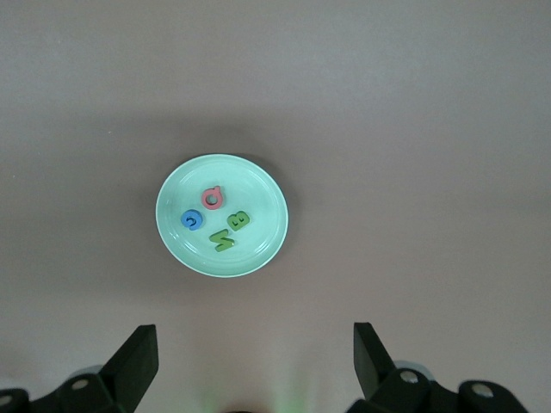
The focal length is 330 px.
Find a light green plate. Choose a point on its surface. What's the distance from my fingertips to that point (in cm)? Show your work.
Where the fingertips would meet: at (255, 329), depth ~ 16.4 cm
Light green plate: at (250, 189), depth ~ 50.8 cm
Forward = object depth - fingertip depth = 50.8 - 16.4 = 34.4 cm
Right of the fingertips ~ -3.1 cm
Down from the fingertips ~ -8.7 cm
Total distance = sqrt(forward**2 + right**2 + down**2) = sqrt(34.4**2 + (-3.1)**2 + (-8.7)**2) = 35.6 cm
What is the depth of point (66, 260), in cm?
55.5
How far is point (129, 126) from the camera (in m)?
0.48
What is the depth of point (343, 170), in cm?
50.1
